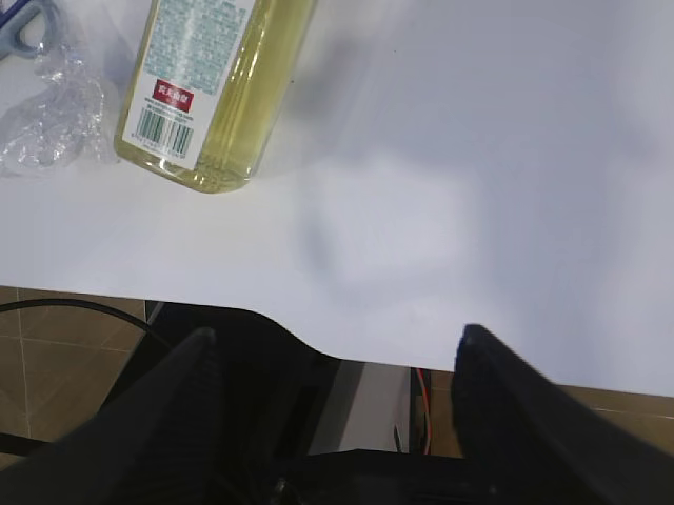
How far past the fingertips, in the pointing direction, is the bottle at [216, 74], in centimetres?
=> 13.5
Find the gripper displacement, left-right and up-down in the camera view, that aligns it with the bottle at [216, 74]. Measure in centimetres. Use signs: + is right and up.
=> (-4.9, 4.3)
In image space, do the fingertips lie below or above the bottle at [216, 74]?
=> below
